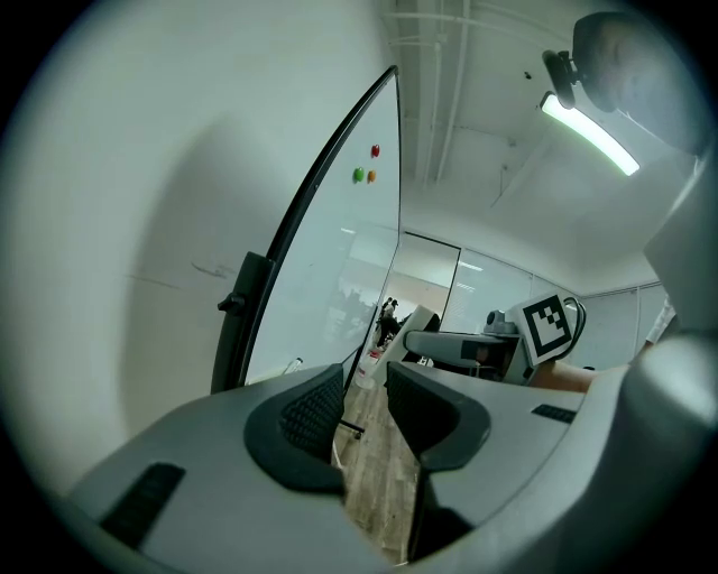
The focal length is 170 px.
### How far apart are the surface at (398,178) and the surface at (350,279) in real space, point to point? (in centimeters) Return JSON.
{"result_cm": 52.8}

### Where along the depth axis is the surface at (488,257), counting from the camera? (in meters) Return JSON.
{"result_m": 2.059}

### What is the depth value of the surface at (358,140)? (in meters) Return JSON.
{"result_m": 0.257}

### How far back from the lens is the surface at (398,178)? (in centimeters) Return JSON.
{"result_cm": 67.1}

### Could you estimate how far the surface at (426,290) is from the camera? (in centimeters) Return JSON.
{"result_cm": 327.9}

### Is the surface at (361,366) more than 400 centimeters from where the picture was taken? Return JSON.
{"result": false}

